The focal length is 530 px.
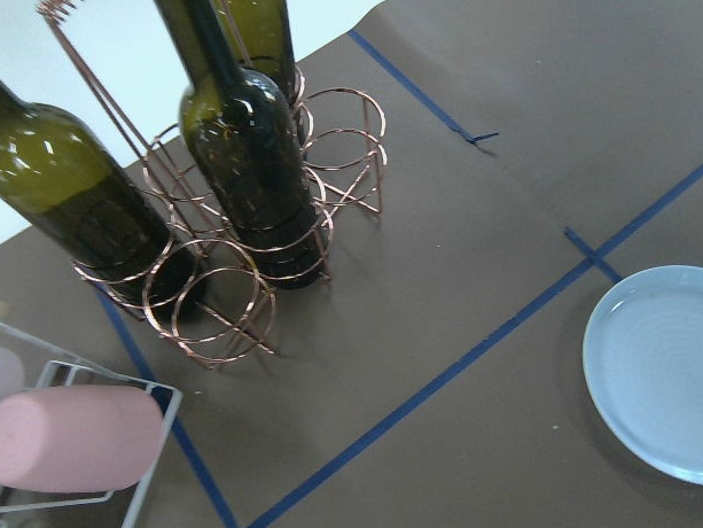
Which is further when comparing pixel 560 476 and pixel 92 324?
pixel 92 324

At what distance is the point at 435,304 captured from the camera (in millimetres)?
502

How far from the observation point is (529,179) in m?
0.549

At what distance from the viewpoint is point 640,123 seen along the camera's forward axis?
1.859 feet

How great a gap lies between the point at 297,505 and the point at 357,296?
19.0 centimetres

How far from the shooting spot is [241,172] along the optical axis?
0.348 meters

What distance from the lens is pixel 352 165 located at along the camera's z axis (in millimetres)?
572

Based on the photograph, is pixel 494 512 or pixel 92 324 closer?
pixel 494 512

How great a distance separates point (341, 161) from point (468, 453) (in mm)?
319

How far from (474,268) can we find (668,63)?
33.8 centimetres

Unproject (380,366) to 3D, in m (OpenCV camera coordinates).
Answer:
(0.026, 0.093, 0.482)

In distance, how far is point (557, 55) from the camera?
2.008 feet

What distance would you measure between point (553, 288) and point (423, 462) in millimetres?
199

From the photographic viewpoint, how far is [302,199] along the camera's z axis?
1.335 feet

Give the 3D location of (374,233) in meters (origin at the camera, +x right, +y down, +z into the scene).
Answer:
(0.023, -0.031, 0.537)

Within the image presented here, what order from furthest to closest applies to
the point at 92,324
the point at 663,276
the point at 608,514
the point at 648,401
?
the point at 92,324
the point at 663,276
the point at 648,401
the point at 608,514

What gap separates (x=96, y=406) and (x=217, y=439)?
5.26 inches

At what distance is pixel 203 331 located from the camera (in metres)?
0.507

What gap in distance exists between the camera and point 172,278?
468 millimetres

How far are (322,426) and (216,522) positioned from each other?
0.116 metres

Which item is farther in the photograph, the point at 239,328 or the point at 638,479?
the point at 239,328

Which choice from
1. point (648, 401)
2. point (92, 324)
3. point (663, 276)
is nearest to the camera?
point (648, 401)

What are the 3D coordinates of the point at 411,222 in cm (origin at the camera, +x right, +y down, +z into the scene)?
(6.0, -4.2, 53.9)
